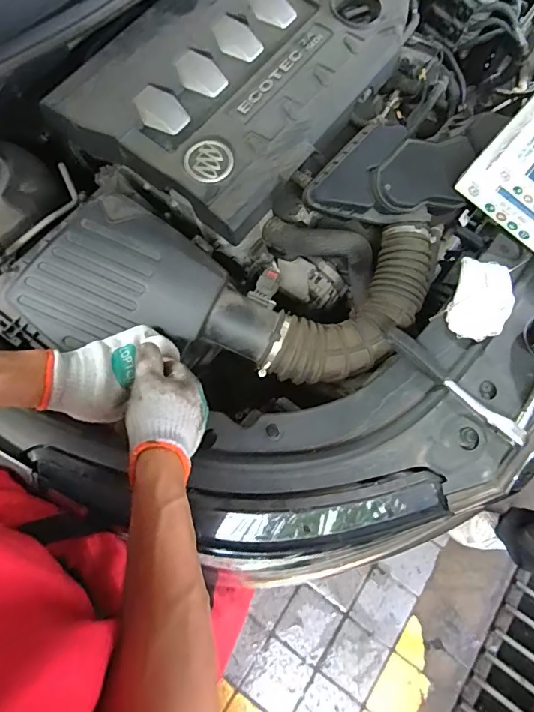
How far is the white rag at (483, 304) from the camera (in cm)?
68.0
